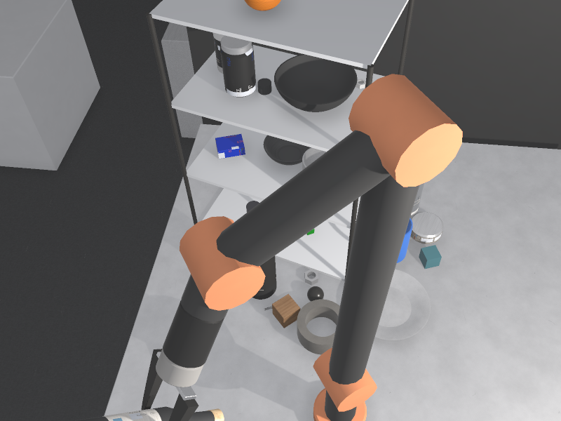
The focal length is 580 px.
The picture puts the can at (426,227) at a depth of 1.47 m.
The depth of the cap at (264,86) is 1.19 m.
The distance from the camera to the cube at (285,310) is 1.31 m.
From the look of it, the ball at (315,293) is 1.35 m from the camera.
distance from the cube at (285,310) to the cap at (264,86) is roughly 0.50 m
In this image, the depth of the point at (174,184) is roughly 2.53 m.
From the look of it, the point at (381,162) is 0.60 m from the camera.
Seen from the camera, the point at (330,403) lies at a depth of 1.10 m.
